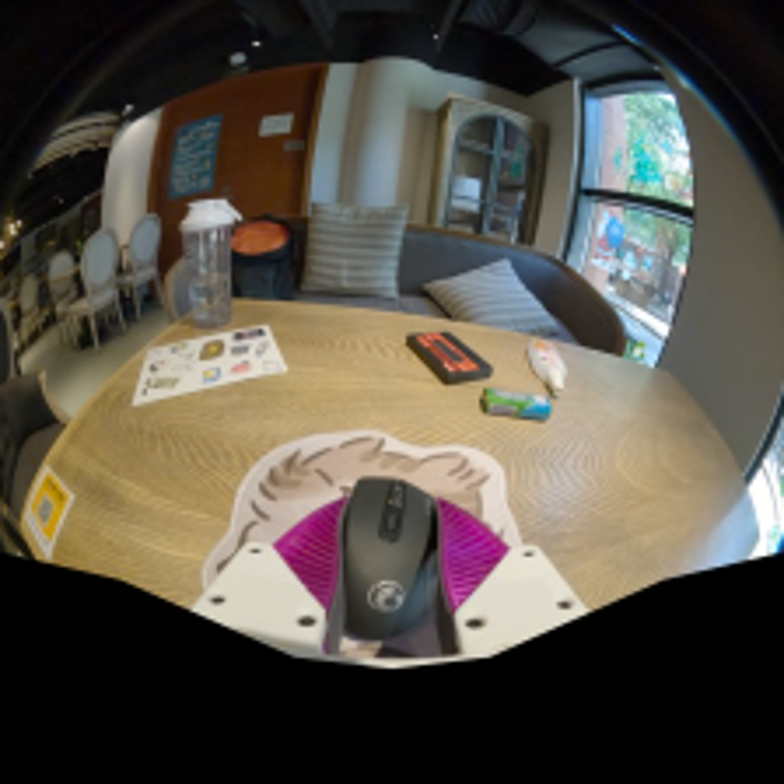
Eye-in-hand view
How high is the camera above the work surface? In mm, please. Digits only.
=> 210
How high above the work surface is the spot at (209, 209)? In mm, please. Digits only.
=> 208
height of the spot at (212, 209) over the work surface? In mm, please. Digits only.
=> 208
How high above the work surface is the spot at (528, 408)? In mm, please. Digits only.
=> 15
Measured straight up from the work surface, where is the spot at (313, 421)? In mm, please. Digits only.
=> 0
